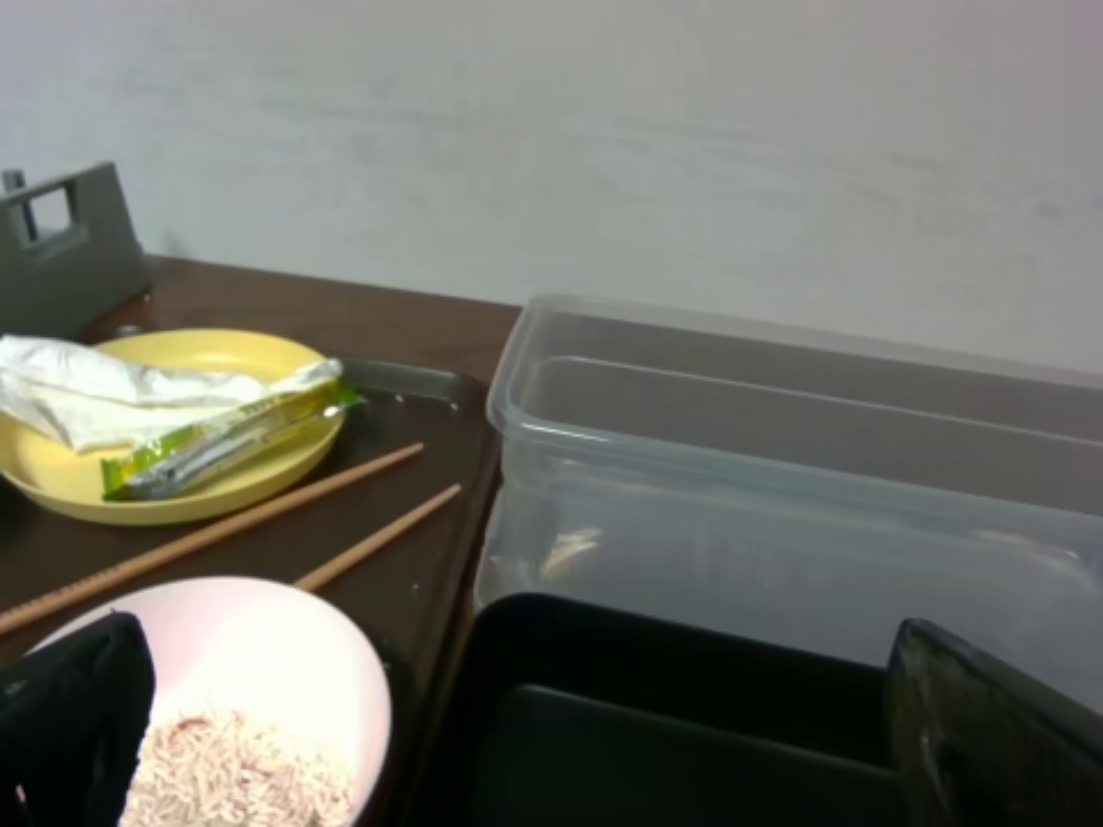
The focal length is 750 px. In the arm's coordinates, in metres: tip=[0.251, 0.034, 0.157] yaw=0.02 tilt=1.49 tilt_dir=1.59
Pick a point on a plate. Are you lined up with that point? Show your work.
Plate: at (51, 472)
Where the gripper would land if lowered straight down: below the image
Error right in the image ≈ -0.229 m
Error up in the image ≈ 0.246 m
Image right, in the arm's axes = (cos(yaw), sin(yaw)) = (cos(0.02), sin(0.02)) = (1.000, 0.020)
Image up, in the arm's axes = (-sin(yaw), cos(yaw)) = (-0.020, 1.000)
Move = error right × image right + error up × image up = -0.229 × (1.000, 0.020) + 0.246 × (-0.020, 1.000) = (-0.234, 0.241) m
New position = tip + move = (0.251, 0.034) + (-0.234, 0.241) = (0.017, 0.275) m
Distance to move = √((-0.234)² + 0.241²) = 0.336 m
Lined up (within 0.02 m)? 0.336 ≥ 0.02, so no
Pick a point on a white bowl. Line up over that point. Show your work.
White bowl: at (263, 653)
Where the gripper would land if lowered straight down: below the image
Error right in the image ≈ -0.082 m
Error up in the image ≈ 0.120 m
Image right, in the arm's axes = (cos(yaw), sin(yaw)) = (cos(0.02), sin(0.02)) = (1.000, 0.020)
Image up, in the arm's axes = (-sin(yaw), cos(yaw)) = (-0.020, 1.000)
Move = error right × image right + error up × image up = -0.082 × (1.000, 0.020) + 0.120 × (-0.020, 1.000) = (-0.084, 0.118) m
New position = tip + move = (0.251, 0.034) + (-0.084, 0.118) = (0.167, 0.152) m
Distance to move = √((-0.084)² + 0.118²) = 0.145 m
Lined up already (within 0.02 m)? 0.145 ≥ 0.02, so no
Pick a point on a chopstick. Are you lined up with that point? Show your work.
Chopstick: at (67, 596)
Where the gripper would land if lowered straight down: below the image
Error right in the image ≈ -0.177 m
Error up in the image ≈ 0.162 m
Image right, in the arm's axes = (cos(yaw), sin(yaw)) = (cos(0.02), sin(0.02)) = (1.000, 0.020)
Image up, in the arm's axes = (-sin(yaw), cos(yaw)) = (-0.020, 1.000)
Move = error right × image right + error up × image up = -0.177 × (1.000, 0.020) + 0.162 × (-0.020, 1.000) = (-0.180, 0.158) m
New position = tip + move = (0.251, 0.034) + (-0.180, 0.158) = (0.071, 0.192) m
Distance to move = √((-0.180)² + 0.158²) = 0.240 m
Lined up (within 0.02 m)? 0.240 ≥ 0.02, so no
